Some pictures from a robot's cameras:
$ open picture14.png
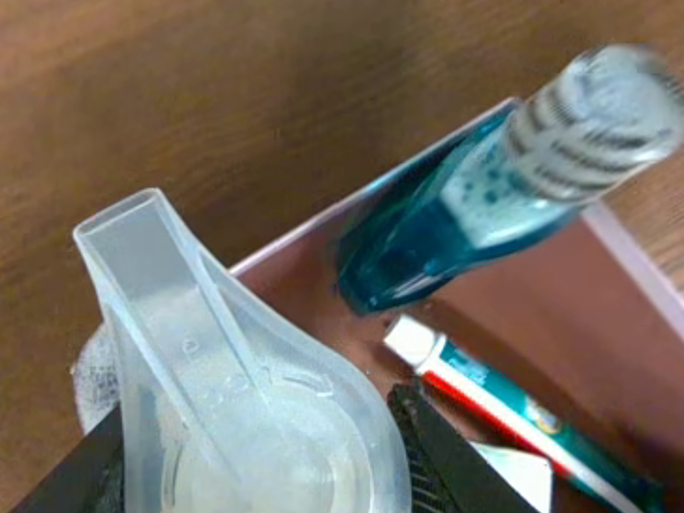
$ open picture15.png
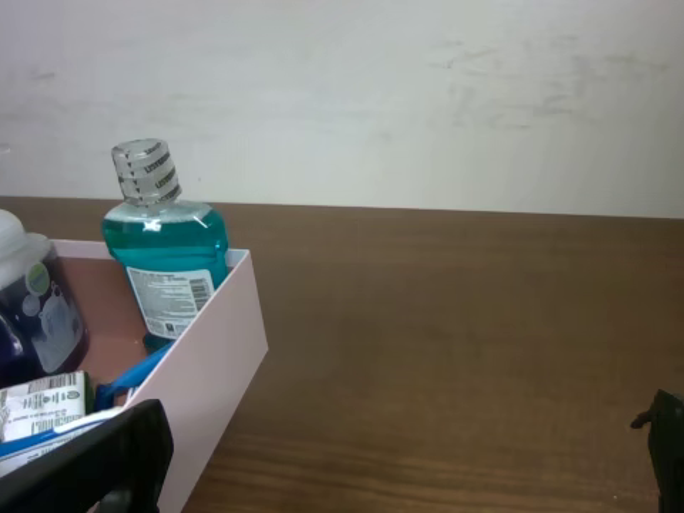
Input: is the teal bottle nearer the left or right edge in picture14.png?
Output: right
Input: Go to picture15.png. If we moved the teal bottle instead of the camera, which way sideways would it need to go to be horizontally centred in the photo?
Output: right
